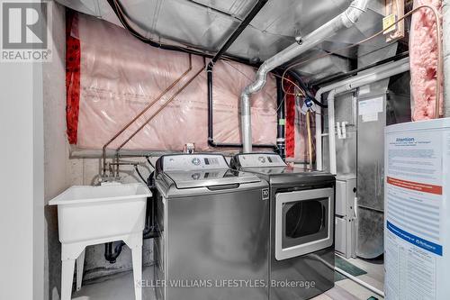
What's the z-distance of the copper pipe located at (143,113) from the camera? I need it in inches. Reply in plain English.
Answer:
Seen from the camera, the copper pipe located at (143,113) lies at a depth of 77.8 inches.
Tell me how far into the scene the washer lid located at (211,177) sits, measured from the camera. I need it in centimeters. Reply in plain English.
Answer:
Along the camera's viewing axis, the washer lid located at (211,177) is 145.1 centimeters out.
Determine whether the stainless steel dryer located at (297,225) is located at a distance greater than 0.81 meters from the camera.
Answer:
Yes.
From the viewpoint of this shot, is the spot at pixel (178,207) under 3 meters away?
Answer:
Yes.
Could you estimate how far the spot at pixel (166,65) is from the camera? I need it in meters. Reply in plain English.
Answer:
Seen from the camera, the spot at pixel (166,65) lies at a depth of 2.100 meters.
